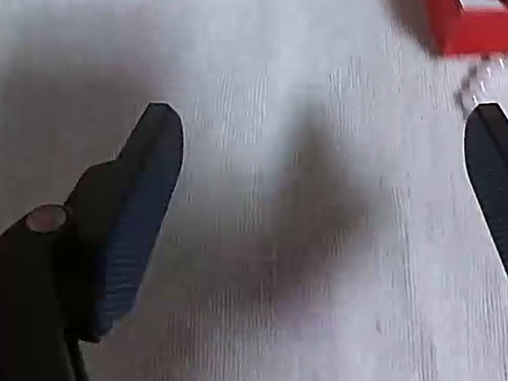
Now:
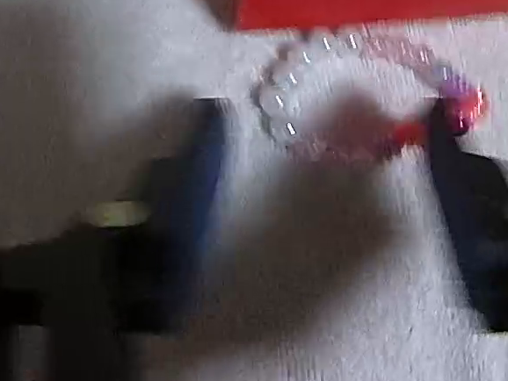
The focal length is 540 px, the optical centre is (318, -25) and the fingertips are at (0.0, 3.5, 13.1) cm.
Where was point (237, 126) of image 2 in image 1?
[448, 123]
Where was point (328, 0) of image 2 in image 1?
[501, 34]
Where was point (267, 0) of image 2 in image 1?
[460, 35]
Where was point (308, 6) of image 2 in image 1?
[488, 38]
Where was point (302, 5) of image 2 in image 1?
[484, 38]
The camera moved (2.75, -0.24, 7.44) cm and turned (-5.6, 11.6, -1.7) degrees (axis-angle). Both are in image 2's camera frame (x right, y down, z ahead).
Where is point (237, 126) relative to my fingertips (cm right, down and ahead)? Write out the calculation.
In image 1: (448, 123)
Lens distortion: too large to triangulate
Depth by eye ≈ 13.3 cm
Right of the camera ≈ -2.1 cm
Down from the camera ≈ 3.9 cm
Offset = (right, down, depth) − fingertips = (-2.1, 3.9, 13.3) − (0.0, 3.5, 13.1) = (-2.1, 0.4, 0.2) cm
Would the fingertips close on that exact spot? maybe
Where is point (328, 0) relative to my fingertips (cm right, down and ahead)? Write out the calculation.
In image 1: (501, 34)
Lens distortion: too large to triangulate
Depth by eye ≈ 13.9 cm
Right of the camera = (x − centre x) × depth ÷ focal length = (328 − 318) × 13.9 ÷ 540 = 0.3 cm
Down from the camera = (y − centre y) × depth ÷ focal length = (0 − (-25)) × 13.9 ÷ 540 = 0.6 cm
Offset = (right, down, depth) − fingertips = (0.3, 0.6, 13.9) − (0.0, 3.5, 13.1) = (0.3, -2.9, 0.8) cm
Would the fingertips close on that exact spot? no
